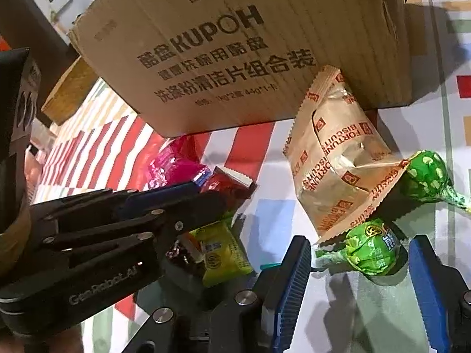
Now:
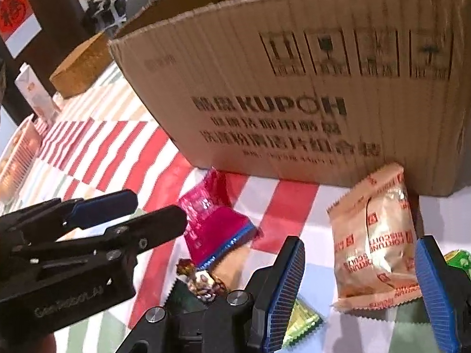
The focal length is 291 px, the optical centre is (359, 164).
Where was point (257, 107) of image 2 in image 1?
[189, 43]
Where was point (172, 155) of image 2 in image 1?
[147, 135]
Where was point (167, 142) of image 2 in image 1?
[143, 126]
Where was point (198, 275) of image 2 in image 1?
hidden
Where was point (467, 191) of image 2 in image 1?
[432, 96]
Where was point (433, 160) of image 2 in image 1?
[370, 54]
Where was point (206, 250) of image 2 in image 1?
hidden
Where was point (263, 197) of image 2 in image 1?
[225, 146]
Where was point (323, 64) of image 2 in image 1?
out of view
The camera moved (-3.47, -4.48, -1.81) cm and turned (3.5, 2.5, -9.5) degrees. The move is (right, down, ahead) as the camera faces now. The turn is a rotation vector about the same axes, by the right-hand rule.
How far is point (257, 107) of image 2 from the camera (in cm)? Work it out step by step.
Same point in image 1: (189, 43)
Lens distortion: too large to triangulate
Depth by eye ≈ 15.5 cm
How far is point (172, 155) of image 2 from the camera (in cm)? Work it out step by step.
Same point in image 1: (147, 135)
Lens distortion: too large to triangulate
Depth by eye ≈ 27.1 cm
